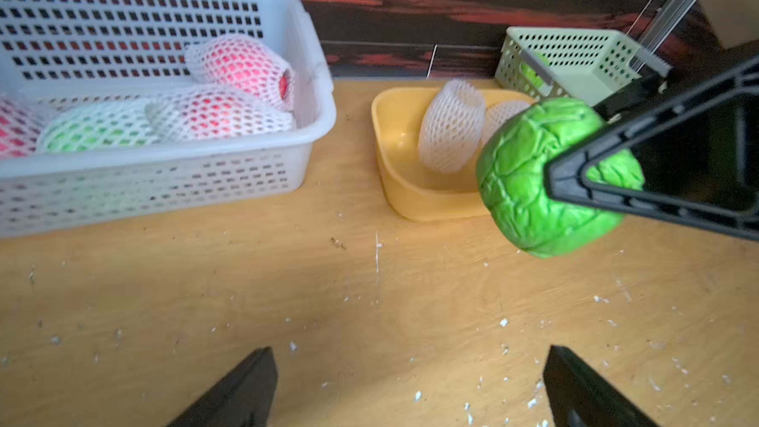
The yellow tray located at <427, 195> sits 7.2 inches from the gripper's fingertips.
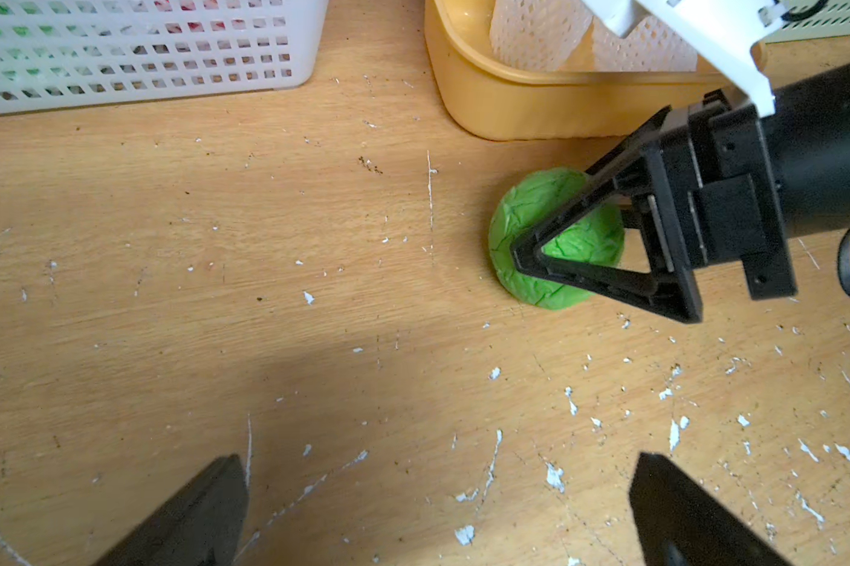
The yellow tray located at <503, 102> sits 8.5 inches from the gripper's fingertips.
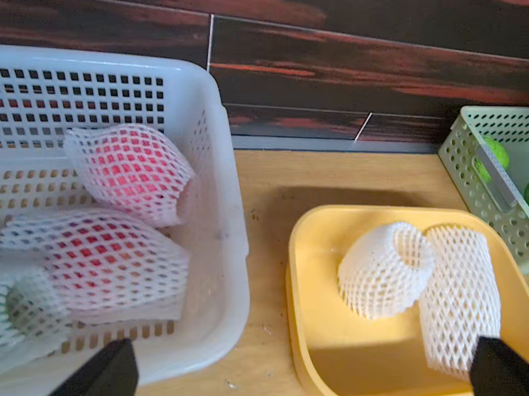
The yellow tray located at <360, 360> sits 10.6 inches from the gripper's fingertips.
